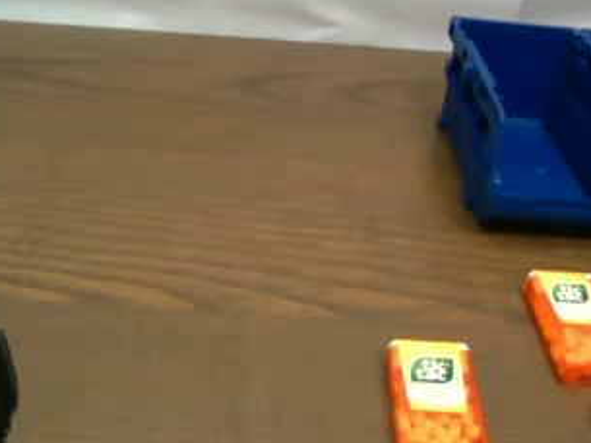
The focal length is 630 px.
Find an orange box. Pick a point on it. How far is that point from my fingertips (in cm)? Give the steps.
Where the fingertips would meet: pixel (305, 375), depth ~ 9.6 cm
Orange box: pixel (436, 401), depth ~ 27.1 cm
Ahead = object depth - fingertip depth = 27.1 - 9.6 = 17.5 cm
Right of the fingertips ~ 5.7 cm
Down from the fingertips ~ 7.6 cm
Straight-line distance = sqrt(ahead**2 + right**2 + down**2) = sqrt(17.5**2 + 5.7**2 + 7.6**2) = 19.9 cm
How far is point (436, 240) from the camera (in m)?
0.383
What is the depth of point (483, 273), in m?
0.360
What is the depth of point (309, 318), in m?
0.324
